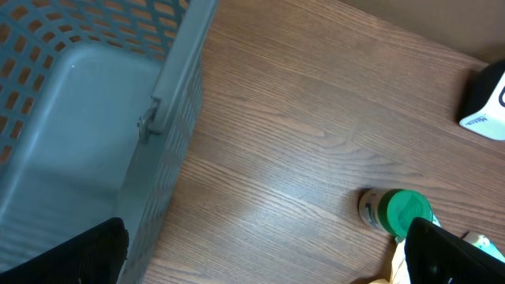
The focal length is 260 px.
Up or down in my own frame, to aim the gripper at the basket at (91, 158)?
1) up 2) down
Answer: 2
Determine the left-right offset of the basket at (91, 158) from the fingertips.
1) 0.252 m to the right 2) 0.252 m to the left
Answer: 2
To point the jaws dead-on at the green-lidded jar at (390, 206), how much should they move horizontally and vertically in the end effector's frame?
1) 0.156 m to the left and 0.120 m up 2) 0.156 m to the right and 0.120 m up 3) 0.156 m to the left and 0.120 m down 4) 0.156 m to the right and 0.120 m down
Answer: 4
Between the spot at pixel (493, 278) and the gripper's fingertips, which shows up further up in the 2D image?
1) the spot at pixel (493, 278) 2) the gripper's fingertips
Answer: 2
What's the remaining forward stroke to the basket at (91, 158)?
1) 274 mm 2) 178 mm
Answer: 1
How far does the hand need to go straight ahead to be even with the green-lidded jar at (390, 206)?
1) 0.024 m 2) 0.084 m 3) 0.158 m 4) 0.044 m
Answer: 3
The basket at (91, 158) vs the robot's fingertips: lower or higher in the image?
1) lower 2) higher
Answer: 2
